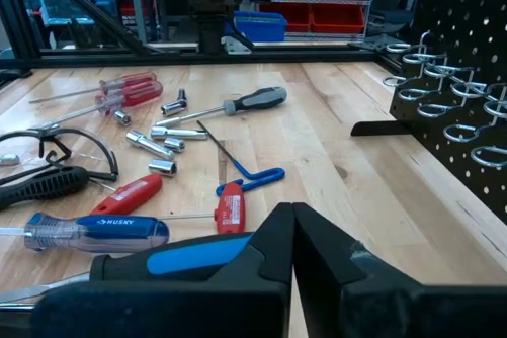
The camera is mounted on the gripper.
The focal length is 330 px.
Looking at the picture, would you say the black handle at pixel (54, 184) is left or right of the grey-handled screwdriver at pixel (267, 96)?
left
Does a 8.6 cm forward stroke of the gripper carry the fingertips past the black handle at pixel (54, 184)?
nope
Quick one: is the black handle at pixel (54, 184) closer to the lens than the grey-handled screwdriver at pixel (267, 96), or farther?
closer
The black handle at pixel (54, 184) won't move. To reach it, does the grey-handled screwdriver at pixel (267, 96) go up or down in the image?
down
